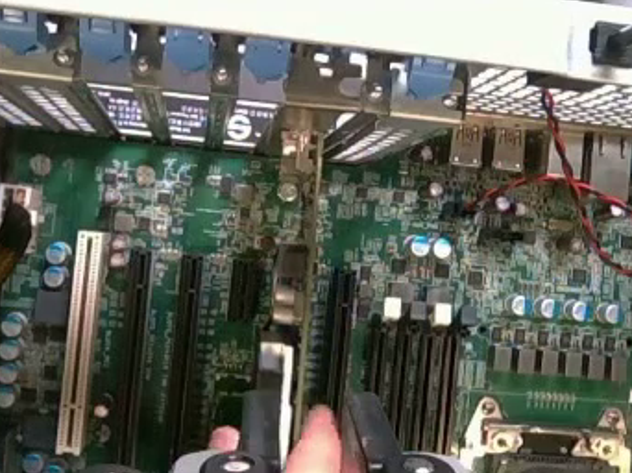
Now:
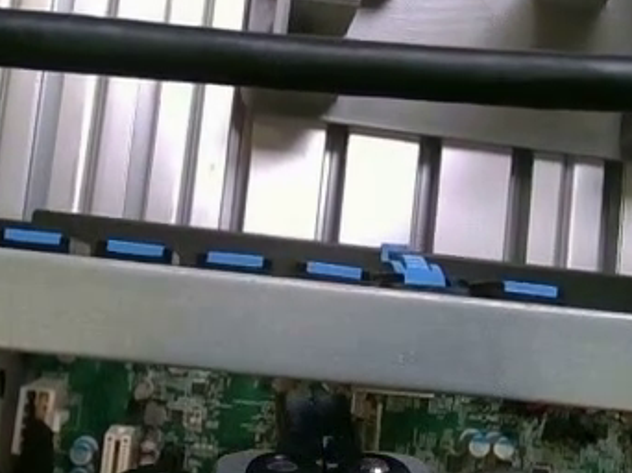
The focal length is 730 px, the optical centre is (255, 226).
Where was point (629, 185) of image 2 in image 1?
hidden
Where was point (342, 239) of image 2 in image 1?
hidden
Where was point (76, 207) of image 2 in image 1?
hidden
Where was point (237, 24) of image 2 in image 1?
out of view
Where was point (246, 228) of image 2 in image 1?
hidden
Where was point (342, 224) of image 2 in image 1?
hidden
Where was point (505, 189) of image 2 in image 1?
hidden
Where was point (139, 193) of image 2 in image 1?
hidden
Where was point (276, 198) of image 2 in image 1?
hidden
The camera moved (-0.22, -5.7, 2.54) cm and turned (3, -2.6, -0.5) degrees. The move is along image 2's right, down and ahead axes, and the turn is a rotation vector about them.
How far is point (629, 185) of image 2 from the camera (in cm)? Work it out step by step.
Same point in image 1: hidden, so can't triangulate
Depth by eye ≈ 30.7 cm
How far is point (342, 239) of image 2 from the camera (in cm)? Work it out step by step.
Same point in image 1: hidden, so can't triangulate
Depth by eye ≈ 29.8 cm
